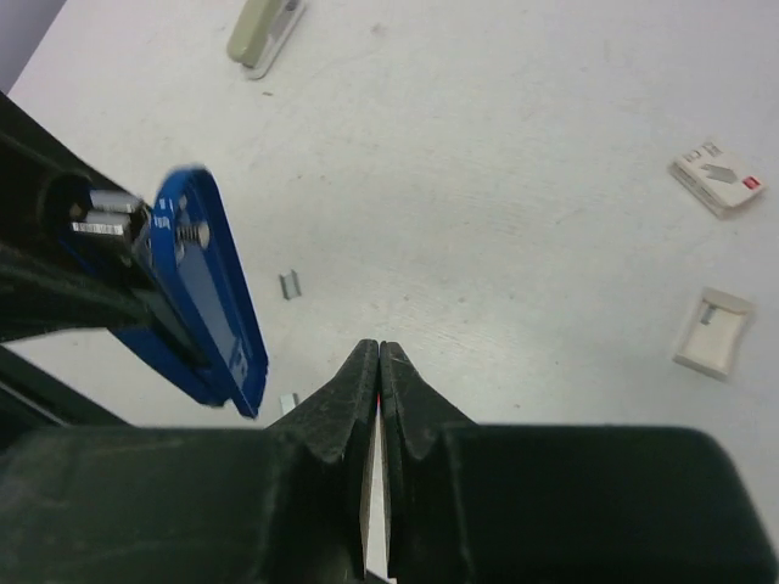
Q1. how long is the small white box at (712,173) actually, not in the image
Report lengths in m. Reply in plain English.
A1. The span of the small white box at (712,173) along its longest direction is 0.050 m.

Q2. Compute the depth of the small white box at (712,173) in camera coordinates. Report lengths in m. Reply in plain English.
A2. From the lens, the small white box at (712,173) is about 0.329 m away.

